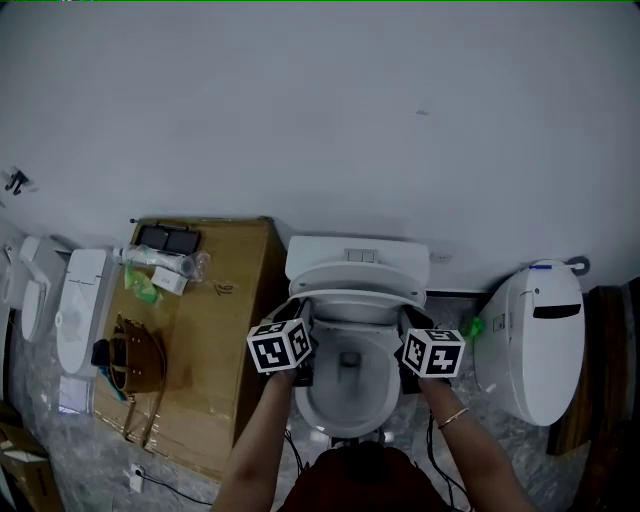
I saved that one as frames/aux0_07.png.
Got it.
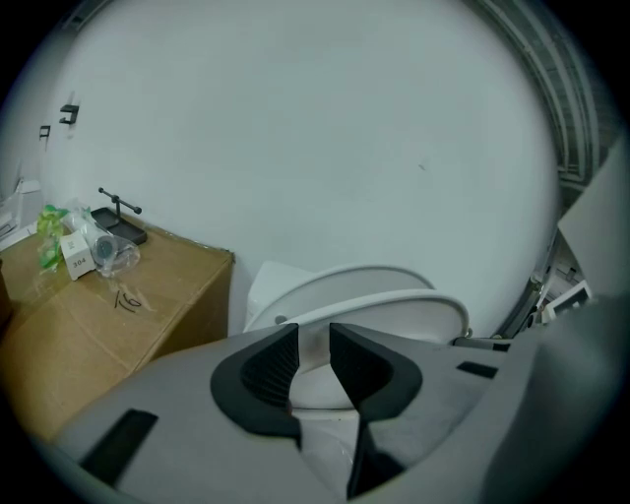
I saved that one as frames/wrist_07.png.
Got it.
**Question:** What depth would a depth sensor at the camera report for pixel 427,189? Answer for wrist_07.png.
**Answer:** 0.332 m

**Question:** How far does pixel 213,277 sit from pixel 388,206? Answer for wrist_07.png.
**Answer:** 0.439 m

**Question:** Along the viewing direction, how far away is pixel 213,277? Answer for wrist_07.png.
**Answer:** 0.276 m

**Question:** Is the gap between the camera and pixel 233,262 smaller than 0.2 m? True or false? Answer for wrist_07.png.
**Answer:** False

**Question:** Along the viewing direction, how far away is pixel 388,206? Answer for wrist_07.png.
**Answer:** 0.344 m

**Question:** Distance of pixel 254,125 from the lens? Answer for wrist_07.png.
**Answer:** 0.254 m

